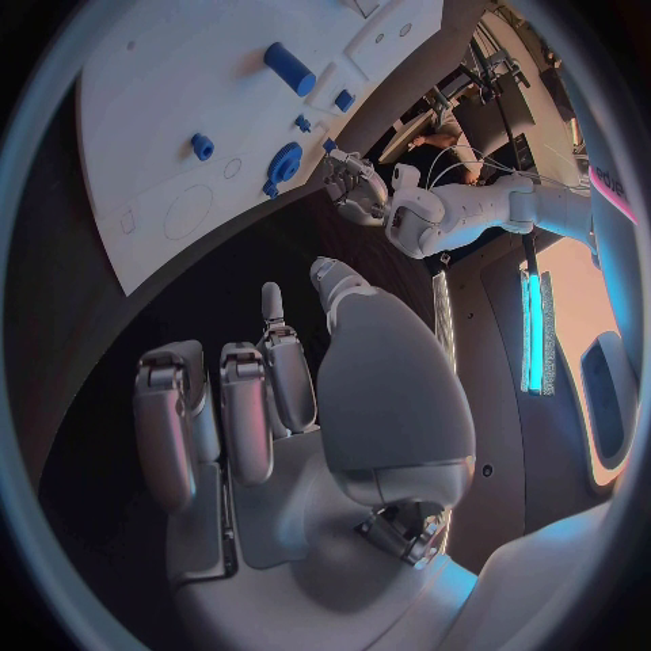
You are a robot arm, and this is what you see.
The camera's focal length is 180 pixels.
* **the point at column 219, row 223 z-depth:** 0.23 m
* **the point at column 225, row 148 depth value:** 0.13 m
* **the point at column 446, row 289 depth (from camera):** 2.43 m
* **the point at column 417, row 288 camera distance:** 2.04 m
* **the point at column 412, row 289 distance from lens:** 1.91 m
* **viewer distance to the point at column 463, row 326:** 1.86 m
* **the point at column 232, row 163 depth value:** 0.16 m
